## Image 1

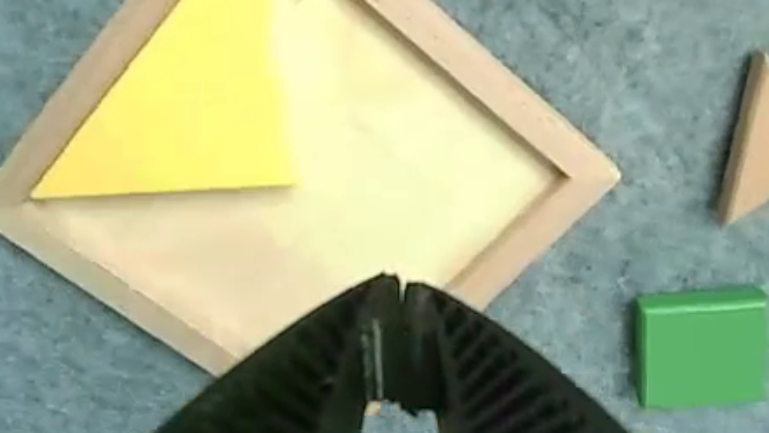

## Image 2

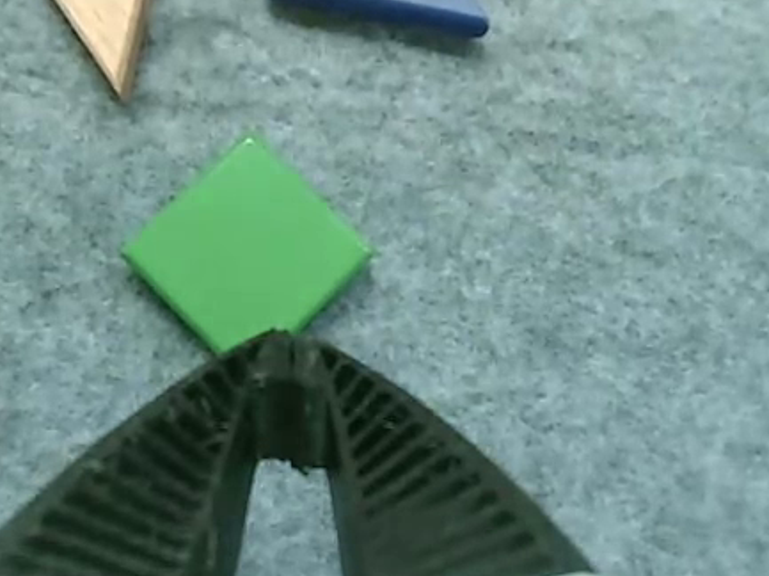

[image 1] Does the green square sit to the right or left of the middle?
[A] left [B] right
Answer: [B]
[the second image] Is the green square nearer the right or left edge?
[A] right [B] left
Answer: [B]
